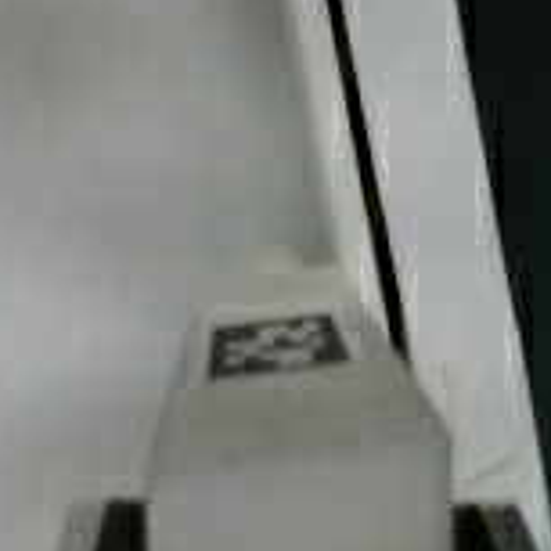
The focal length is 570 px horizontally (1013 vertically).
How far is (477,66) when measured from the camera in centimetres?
13.9

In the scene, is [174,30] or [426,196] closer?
[426,196]

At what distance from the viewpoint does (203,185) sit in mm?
136

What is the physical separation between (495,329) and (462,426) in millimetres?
13

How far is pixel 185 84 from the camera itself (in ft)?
0.475

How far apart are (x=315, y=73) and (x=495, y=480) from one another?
0.060 m

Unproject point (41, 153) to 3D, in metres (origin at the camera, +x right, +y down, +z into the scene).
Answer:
(-0.060, -0.018, 0.144)

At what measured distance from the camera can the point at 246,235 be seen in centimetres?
13.3

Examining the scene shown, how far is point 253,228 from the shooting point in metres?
0.133

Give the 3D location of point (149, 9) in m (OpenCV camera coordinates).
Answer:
(-0.033, -0.039, 0.144)

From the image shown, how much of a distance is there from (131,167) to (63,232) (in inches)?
0.81

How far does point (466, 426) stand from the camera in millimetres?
122

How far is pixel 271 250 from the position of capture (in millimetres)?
133

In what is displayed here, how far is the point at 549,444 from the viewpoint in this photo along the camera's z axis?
0.150m

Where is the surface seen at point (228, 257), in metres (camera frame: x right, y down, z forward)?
(-0.011, -0.002, 0.133)

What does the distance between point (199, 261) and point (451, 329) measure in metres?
0.057

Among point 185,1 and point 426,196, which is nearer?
point 426,196

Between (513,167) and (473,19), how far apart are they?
2.3 cm

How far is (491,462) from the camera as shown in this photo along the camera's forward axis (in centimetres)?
12.2

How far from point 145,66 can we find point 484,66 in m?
0.084

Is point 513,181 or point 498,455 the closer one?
point 498,455
